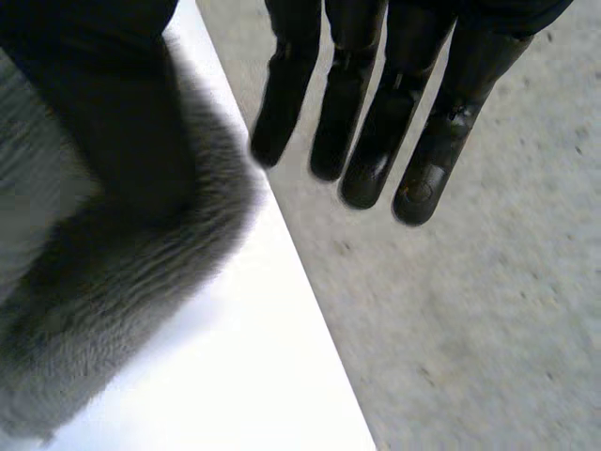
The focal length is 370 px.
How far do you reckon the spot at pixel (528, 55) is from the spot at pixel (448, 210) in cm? Approximately 22 cm.
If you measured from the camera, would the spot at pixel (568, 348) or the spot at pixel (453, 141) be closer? That would be the spot at pixel (453, 141).
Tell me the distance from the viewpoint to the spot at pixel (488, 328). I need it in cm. That's 48 cm.
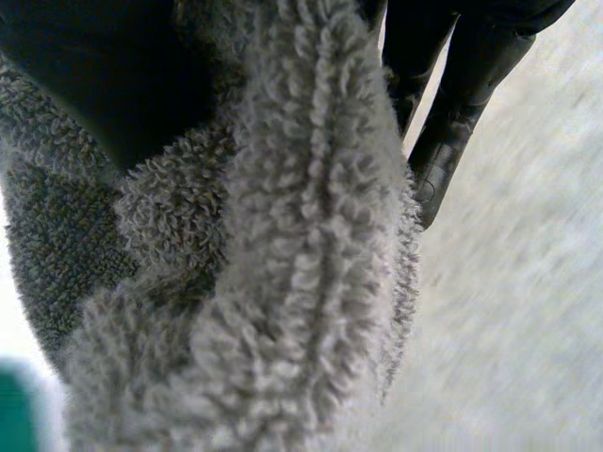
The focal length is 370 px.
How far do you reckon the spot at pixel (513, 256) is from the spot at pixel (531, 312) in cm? Approximately 8 cm.
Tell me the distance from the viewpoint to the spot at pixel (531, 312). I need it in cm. That's 48 cm.
